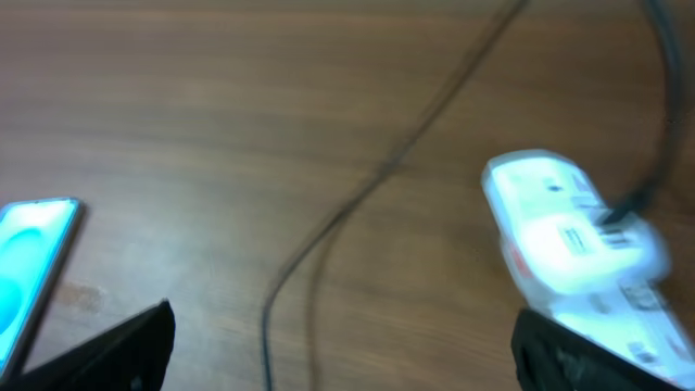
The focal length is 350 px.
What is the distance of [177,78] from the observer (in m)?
0.385

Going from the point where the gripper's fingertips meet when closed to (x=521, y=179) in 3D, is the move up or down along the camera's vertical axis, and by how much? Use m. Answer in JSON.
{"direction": "up", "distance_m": 0.045}

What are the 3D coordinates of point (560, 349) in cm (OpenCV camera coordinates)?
(4.6, 3.3, 7.4)

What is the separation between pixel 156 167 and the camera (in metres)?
0.317

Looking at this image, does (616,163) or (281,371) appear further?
(616,163)

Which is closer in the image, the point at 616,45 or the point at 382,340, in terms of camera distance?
the point at 382,340

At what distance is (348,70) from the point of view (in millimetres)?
362

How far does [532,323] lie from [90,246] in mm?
316

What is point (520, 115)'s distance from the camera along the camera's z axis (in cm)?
30.6

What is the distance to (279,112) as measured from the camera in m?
0.340

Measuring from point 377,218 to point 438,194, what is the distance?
0.051 m

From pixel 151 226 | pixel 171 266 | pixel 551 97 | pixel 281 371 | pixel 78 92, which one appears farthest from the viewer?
pixel 78 92

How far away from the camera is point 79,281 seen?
26.3 centimetres

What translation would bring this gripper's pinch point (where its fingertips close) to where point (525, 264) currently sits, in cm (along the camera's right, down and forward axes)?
(9.8, 0.3, 9.5)

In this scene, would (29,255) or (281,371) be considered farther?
(29,255)

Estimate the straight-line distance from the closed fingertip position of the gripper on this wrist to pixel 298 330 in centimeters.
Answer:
14.6

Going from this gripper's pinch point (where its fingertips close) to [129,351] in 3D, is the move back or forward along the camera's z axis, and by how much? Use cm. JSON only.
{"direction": "back", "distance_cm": 2.0}

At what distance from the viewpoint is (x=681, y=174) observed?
25.9 centimetres

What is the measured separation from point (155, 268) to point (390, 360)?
7.16 inches

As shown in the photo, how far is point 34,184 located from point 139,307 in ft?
0.604

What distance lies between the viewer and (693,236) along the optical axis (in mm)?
234

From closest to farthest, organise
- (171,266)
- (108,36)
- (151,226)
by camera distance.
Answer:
(171,266), (151,226), (108,36)

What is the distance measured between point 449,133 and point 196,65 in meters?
0.288

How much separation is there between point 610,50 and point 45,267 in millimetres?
528

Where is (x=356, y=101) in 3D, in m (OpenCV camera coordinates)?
(0.012, -0.089, 0.336)

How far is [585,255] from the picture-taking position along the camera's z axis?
0.176 m

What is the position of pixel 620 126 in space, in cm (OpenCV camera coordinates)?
(22.9, -5.6, 28.9)
